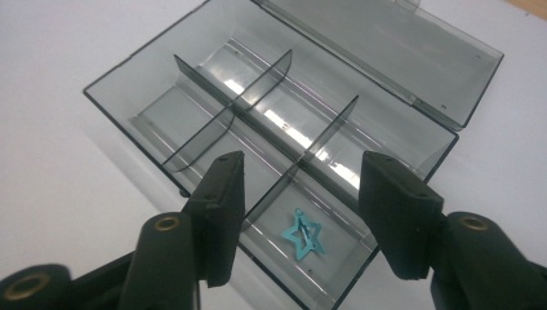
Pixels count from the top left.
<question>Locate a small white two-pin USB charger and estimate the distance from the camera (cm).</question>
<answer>I can't spot any small white two-pin USB charger.</answer>
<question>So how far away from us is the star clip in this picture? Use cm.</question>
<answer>Around 17.1 cm</answer>
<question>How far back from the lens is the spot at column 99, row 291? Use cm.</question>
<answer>Around 5.8 cm</answer>
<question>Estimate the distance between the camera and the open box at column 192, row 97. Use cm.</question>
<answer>Around 21.0 cm</answer>
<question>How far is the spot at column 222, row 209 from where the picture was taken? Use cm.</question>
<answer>Around 7.0 cm</answer>
